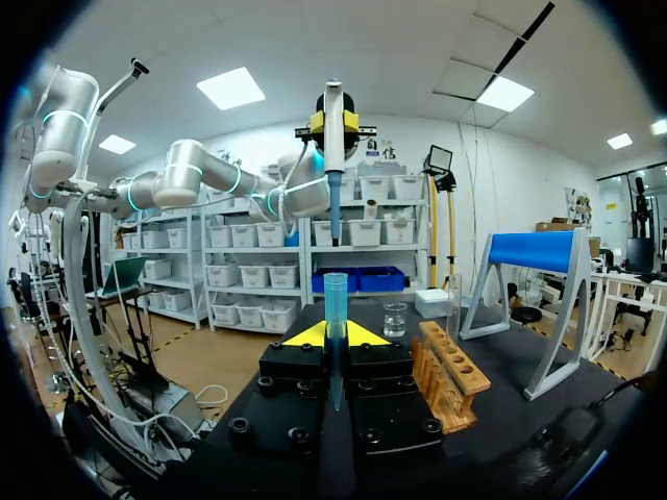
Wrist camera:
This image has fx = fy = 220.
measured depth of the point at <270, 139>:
2.6 m
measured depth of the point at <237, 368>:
1.5 m
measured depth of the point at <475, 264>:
2.4 m
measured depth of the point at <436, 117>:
2.4 m
